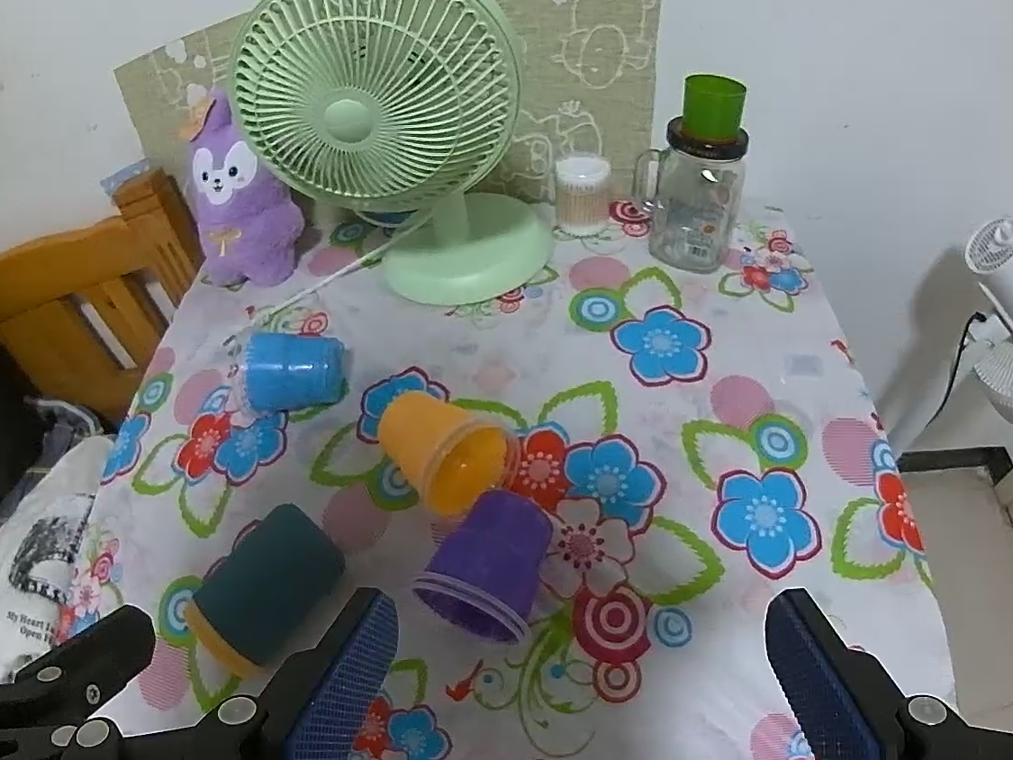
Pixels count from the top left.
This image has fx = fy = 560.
If I tell a helper to swap the blue cup @ (292, 371) with the purple cup @ (486, 553), in which direction would they carry the purple cup @ (486, 553) across the image, left or right? left
Suppose the picture is drawn on a screen starting at its bottom row. Which shows up first, the purple cup @ (486, 553) or the blue cup @ (292, 371)? the purple cup
Which would be the incorrect pick if the instruction was 'take the one on the left in this view', the blue cup @ (292, 371) or the purple cup @ (486, 553)? the purple cup
